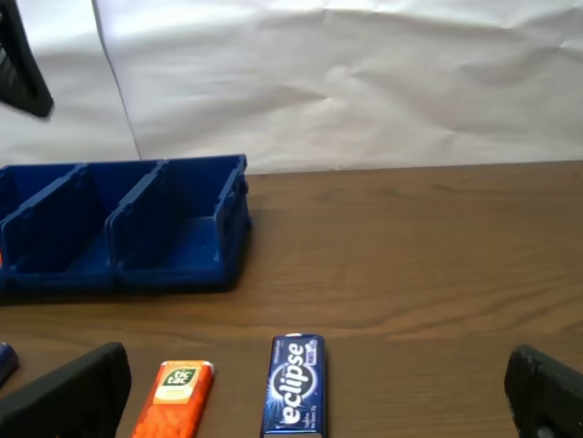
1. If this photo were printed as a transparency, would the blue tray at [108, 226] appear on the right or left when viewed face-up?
left
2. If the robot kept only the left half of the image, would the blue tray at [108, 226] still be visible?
yes
